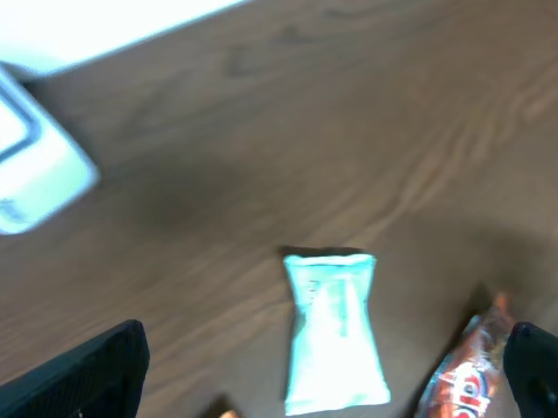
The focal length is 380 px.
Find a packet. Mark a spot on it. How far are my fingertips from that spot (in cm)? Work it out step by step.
Where the fingertips would meet: at (319, 342), depth ~ 9.5 cm
Packet: at (464, 382), depth ~ 32.7 cm
Forward = object depth - fingertip depth = 32.7 - 9.5 = 23.2 cm
Right of the fingertips ~ 12.4 cm
Down from the fingertips ~ 11.8 cm
Distance = sqrt(forward**2 + right**2 + down**2) = sqrt(23.2**2 + 12.4**2 + 11.8**2) = 28.8 cm
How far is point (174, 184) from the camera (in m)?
0.368
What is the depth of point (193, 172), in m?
0.377
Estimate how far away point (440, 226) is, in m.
0.403
